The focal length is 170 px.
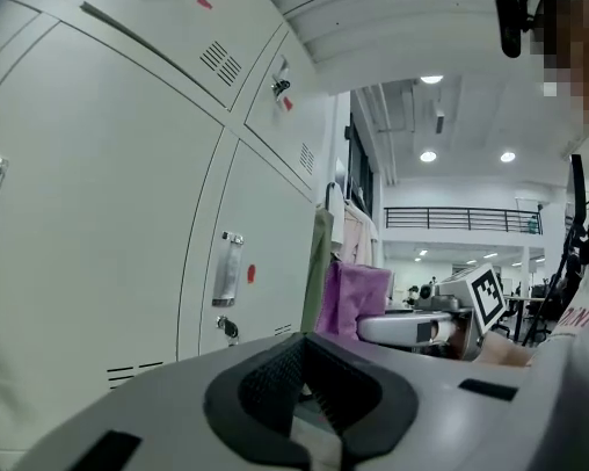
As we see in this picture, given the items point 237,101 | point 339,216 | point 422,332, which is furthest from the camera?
point 339,216

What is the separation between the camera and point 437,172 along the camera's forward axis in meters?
5.578

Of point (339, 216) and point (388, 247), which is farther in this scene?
point (388, 247)

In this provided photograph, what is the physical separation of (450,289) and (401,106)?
572.5 cm

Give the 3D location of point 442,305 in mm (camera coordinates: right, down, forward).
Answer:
(170, 78, 153)

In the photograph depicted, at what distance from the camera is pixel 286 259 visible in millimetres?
383

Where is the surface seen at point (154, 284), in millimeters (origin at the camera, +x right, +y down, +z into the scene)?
(-153, 51, 159)

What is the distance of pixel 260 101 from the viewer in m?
0.293

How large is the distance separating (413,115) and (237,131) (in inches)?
233.64

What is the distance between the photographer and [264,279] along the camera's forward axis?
12.54 inches

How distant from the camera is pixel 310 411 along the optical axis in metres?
0.800

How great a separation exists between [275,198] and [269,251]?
0.339ft

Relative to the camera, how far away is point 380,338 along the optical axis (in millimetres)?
143

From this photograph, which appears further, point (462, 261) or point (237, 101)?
point (462, 261)

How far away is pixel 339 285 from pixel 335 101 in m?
2.691

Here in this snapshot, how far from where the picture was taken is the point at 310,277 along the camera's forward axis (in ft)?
3.148

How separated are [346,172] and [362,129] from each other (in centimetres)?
302.1

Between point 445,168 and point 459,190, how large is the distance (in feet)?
3.376

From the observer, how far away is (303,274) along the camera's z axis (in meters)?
0.448

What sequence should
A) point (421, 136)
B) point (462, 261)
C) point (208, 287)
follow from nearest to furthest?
point (208, 287), point (421, 136), point (462, 261)

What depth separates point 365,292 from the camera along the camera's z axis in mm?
159

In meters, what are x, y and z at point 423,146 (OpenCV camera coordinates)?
(4.297, -3.096, 4.786)

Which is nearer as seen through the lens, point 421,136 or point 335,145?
point 335,145
